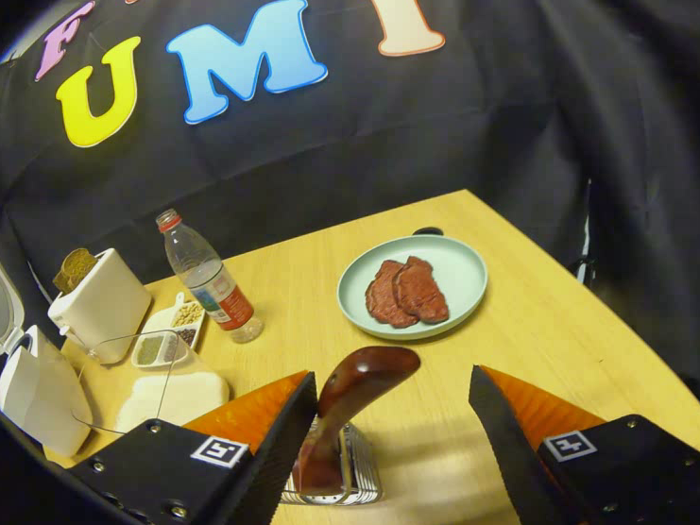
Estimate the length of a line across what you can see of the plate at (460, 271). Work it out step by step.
Actual size ≈ 20.2 cm
Opposite edges: (339, 306), (487, 269)
Size in the image = √((487 − 339)² + (306 − 269)²) = 153 px
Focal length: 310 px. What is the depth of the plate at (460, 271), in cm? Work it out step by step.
Depth = focal length × actual size ÷ size in the image = 310 × 20.2 ÷ 153 = 40.9 cm
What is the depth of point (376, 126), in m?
0.646
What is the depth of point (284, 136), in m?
0.623
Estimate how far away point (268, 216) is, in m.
0.705
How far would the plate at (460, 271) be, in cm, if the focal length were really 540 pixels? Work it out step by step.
Depth = focal length × actual size ÷ size in the image = 540 × 20.2 ÷ 153 = 71.3 cm
